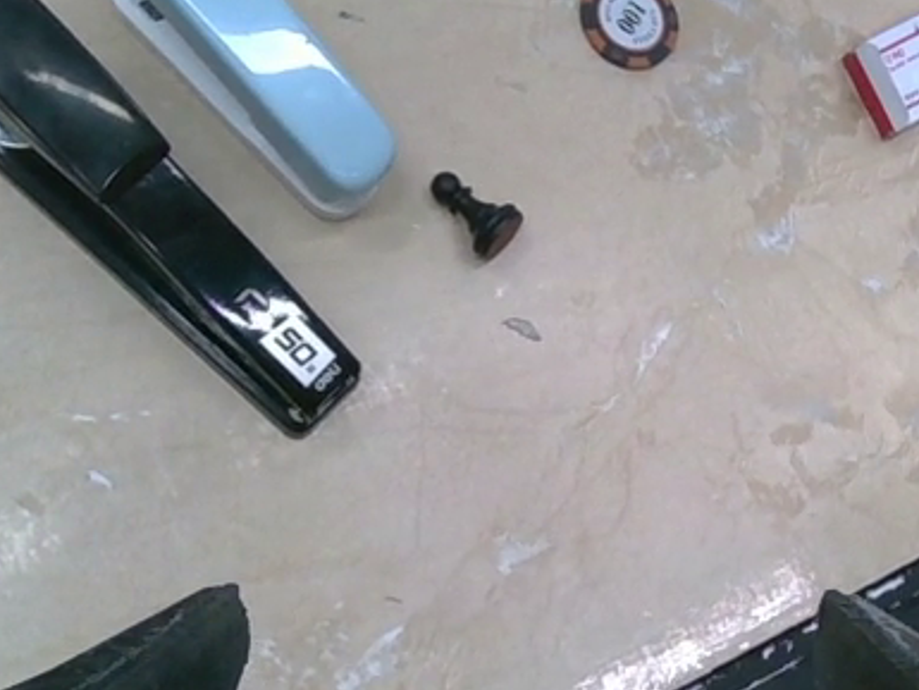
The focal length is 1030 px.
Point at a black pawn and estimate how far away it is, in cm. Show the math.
Pixel: (490, 218)
Edge pixels: (439, 174), (508, 243)
Size in pixels = sqrt((508 - 439)^2 + (243 - 174)^2) = 98 px
Real size: about 3.5 cm
Depth = focal length * real size / size in pixels = 1030 * 3.5 / 98 = 36.8 cm
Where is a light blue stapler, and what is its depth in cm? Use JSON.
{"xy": [201, 1], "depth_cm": 29.3}
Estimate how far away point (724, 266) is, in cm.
39.7
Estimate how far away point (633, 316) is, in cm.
38.1
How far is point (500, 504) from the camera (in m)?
0.356
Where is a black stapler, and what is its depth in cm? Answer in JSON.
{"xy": [39, 108], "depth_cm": 26.1}
